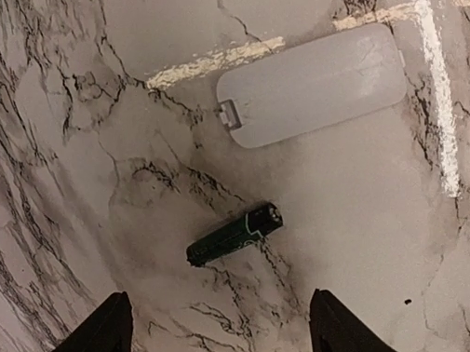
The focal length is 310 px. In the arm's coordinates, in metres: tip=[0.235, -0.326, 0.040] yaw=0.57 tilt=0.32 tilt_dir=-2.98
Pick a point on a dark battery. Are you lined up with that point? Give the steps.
Dark battery: pixel (235, 236)
Spot straight below the gripper: (245, 249)
Gap right in the image ≈ -0.002 m
Gap up in the image ≈ 0.012 m
Image right, in the arm's axes = (cos(yaw), sin(yaw)) = (cos(0.57), sin(0.57)) = (0.842, 0.540)
Image up, in the arm's axes = (-sin(yaw), cos(yaw)) = (-0.540, 0.842)
Move = gap right × image right + gap up × image up = -0.002 × (0.842, 0.540) + 0.012 × (-0.540, 0.842) = (-0.008, 0.009) m
Target = tip + move = (0.235, -0.326) + (-0.008, 0.009) = (0.227, -0.317) m
Length of the move = √((-0.008)² + 0.009²) = 0.012 m
Lined up (within 0.02 m)? 0.012 < 0.02, so yes
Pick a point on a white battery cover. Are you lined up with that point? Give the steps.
White battery cover: pixel (314, 84)
Spot straight below the gripper: (245, 249)
Gap right in the image ≈ 0.023 m
Gap up in the image ≈ 0.068 m
Image right, in the arm's axes = (cos(yaw), sin(yaw)) = (cos(0.57), sin(0.57)) = (0.842, 0.540)
Image up, in the arm's axes = (-sin(yaw), cos(yaw)) = (-0.540, 0.842)
Move = gap right × image right + gap up × image up = 0.023 × (0.842, 0.540) + 0.068 × (-0.540, 0.842) = (-0.017, 0.070) m
Target = tip + move = (0.235, -0.326) + (-0.017, 0.070) = (0.218, -0.256) m
Length of the move = √((-0.017)² + 0.070²) = 0.072 m
Lined up (within 0.02 m)? 0.072 ≥ 0.02, so no
